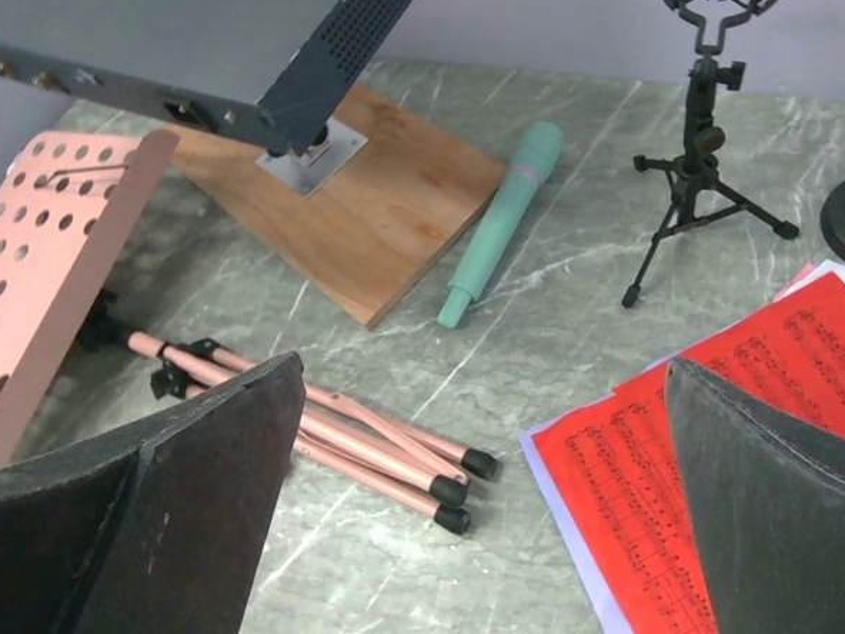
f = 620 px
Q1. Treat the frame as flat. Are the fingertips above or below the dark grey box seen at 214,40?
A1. below

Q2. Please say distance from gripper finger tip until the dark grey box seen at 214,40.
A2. 286mm

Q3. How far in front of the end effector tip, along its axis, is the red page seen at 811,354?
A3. 201mm

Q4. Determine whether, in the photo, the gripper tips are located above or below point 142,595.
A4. above

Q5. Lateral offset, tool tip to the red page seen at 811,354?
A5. 254mm to the right

